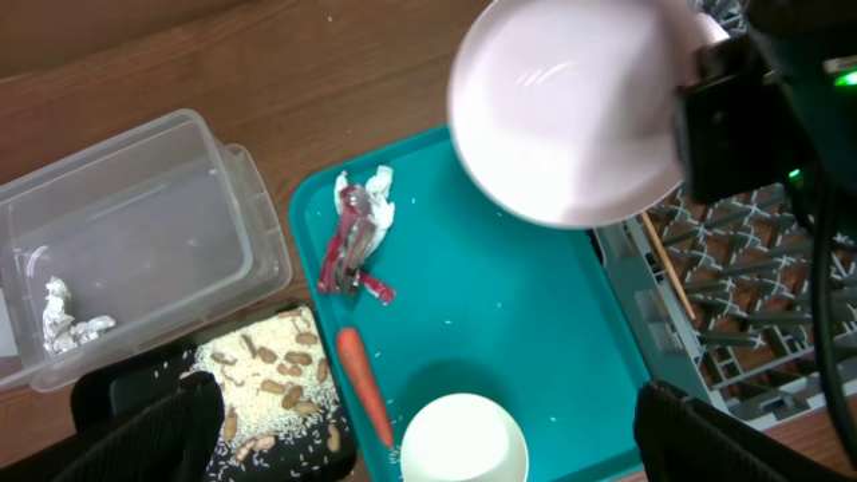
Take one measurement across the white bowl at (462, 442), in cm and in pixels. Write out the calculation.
Physical size ~ 11.2 cm
Edge pixels: (403, 437), (522, 437)
Apparent size = 522 - 403 = 119 px
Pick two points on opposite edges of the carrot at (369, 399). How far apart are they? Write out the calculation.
Physical size ~ 12.7 cm
Edge pixels: (343, 328), (386, 445)
Apparent size = sqrt((386 - 343)**2 + (445 - 328)**2) = 125 px
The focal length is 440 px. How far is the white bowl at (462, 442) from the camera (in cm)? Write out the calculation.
Distance from the camera = focal length * physical size / apparent size = 440 * 11.2 / 119 = 41.4 cm
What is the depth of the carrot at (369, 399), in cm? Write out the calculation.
Distance from the camera = focal length * physical size / apparent size = 440 * 12.7 / 125 = 44.7 cm
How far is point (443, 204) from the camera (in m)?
0.497
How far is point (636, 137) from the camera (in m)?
0.312
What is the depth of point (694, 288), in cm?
45.3
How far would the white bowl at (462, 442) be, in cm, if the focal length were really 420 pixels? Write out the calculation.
Distance from the camera = focal length * physical size / apparent size = 420 * 11.2 / 119 = 39.5 cm
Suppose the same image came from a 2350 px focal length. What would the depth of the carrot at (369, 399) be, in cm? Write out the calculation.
Distance from the camera = focal length * physical size / apparent size = 2350 * 12.7 / 125 = 238.8 cm
